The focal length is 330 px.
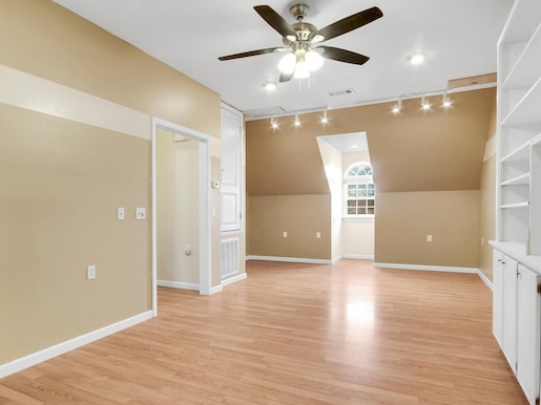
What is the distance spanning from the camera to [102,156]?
2997mm

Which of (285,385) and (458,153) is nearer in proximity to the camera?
(285,385)

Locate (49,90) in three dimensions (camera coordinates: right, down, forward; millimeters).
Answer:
(-1738, -879, 2578)

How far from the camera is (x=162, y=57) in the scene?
11.8 ft

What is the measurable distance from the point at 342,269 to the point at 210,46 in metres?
4.87

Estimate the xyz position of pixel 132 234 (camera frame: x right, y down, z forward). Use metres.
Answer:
(-1.40, 0.33, 3.31)

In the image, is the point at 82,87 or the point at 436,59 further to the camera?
the point at 436,59

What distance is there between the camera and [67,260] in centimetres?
268

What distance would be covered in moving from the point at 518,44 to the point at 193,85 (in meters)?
3.34

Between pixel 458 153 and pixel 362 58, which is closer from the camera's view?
pixel 362 58

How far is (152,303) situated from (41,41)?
2612mm

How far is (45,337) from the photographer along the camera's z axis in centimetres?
251

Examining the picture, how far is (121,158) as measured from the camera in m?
3.18

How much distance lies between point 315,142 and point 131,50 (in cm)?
388

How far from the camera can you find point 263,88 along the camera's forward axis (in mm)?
4519

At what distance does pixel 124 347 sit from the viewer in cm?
276

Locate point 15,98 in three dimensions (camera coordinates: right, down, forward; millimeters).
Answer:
(-1846, -753, 2356)

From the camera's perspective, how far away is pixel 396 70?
13.3 feet

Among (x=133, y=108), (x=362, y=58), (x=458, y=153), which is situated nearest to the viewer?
(x=362, y=58)

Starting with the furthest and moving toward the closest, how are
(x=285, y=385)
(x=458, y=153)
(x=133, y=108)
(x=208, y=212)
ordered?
(x=458, y=153) → (x=208, y=212) → (x=133, y=108) → (x=285, y=385)

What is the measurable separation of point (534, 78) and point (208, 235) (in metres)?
3.73

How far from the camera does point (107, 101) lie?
3057mm

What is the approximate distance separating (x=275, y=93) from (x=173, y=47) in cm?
174
